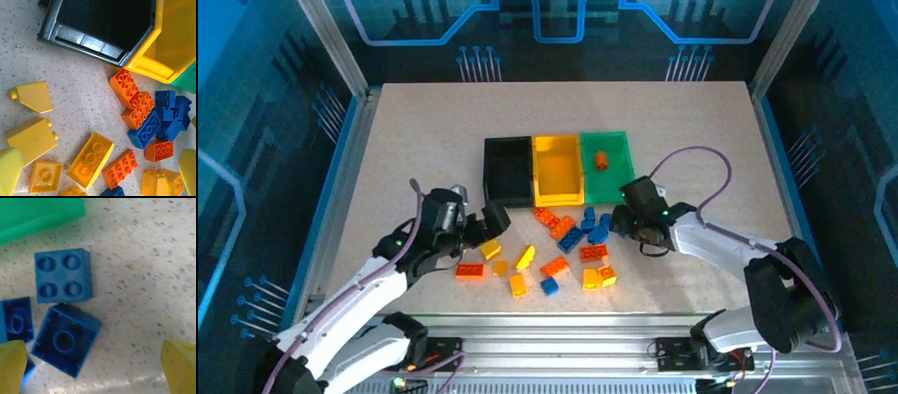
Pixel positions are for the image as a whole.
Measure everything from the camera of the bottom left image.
Is the upturned blue brick near column 66, row 338 left or right of the robot hand?
left

What direction, left or right, puts the gripper in line with the studs-up blue brick near column 63, row 276?
left

camera image wise should i go up or down to be aiming at the studs-up blue brick near column 63, row 276
up

